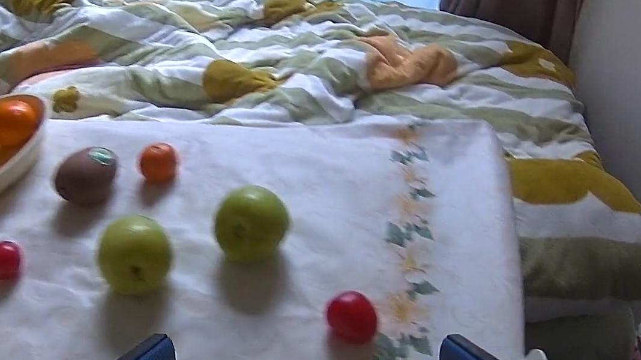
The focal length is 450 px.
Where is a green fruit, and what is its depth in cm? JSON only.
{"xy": [253, 221], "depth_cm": 28.5}
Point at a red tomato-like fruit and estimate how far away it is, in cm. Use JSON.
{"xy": [353, 318], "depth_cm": 26.0}
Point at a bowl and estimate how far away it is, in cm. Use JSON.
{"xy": [20, 161], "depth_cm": 35.9}
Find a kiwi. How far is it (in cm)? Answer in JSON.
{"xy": [83, 180], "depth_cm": 33.1}
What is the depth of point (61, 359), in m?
0.256
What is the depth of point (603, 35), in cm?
87.7
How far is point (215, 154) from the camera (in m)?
0.395
